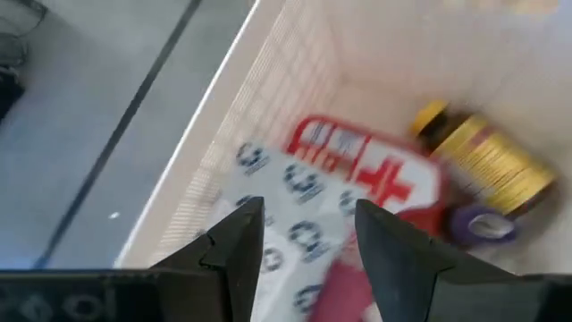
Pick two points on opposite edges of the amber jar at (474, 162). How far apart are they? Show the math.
Real size: about 6.3 cm
Endpoints: (457, 185), (499, 131)
Size in the image = sqrt((499 - 457)^2 + (185 - 131)^2) = 68 px
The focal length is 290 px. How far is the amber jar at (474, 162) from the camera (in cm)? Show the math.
Distance = focal length * real size / size in the image = 290 * 6.3 / 68 = 26.9 cm
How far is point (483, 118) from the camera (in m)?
0.318
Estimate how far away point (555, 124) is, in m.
0.283
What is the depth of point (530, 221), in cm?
28.8
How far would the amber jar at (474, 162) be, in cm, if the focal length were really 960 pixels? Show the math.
Distance = focal length * real size / size in the image = 960 * 6.3 / 68 = 88.9 cm
